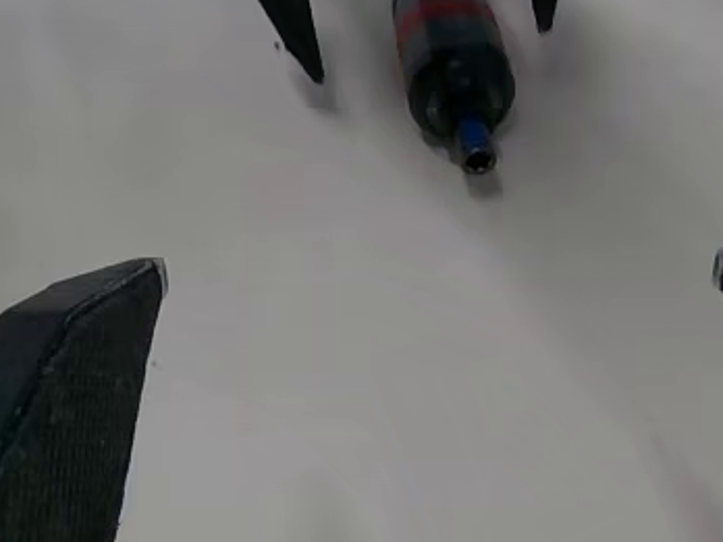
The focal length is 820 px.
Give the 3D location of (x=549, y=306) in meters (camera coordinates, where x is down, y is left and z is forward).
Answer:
(0.009, -0.051, 0.224)

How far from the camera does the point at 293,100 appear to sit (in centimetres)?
29.8

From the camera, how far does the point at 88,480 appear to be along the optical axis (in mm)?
77

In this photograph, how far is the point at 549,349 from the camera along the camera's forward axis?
21.3 cm

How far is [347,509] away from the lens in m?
0.190

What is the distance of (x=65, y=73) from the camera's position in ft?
1.081

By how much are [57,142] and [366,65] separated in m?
0.119

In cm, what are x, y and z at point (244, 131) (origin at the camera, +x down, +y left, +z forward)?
(-5.0, 4.1, 28.9)

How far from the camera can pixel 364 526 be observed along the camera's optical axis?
18.8cm

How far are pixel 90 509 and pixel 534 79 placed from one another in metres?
0.249

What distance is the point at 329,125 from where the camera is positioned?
0.939 feet

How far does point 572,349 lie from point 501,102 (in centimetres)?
8.9

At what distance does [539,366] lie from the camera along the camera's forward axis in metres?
0.210

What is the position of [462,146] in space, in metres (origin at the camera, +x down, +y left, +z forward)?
(-0.039, -0.032, 0.254)

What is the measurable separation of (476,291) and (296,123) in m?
0.099

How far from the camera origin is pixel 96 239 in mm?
261
